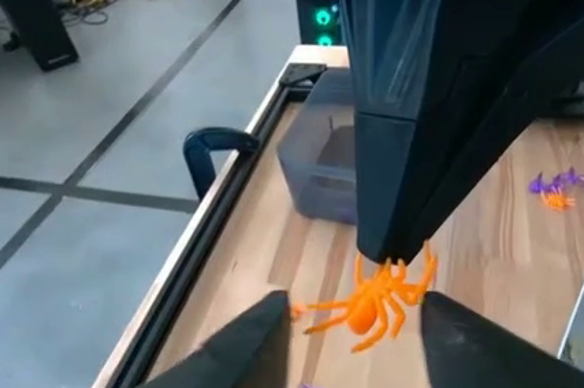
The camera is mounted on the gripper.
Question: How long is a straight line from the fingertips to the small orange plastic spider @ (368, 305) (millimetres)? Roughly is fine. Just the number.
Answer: 4

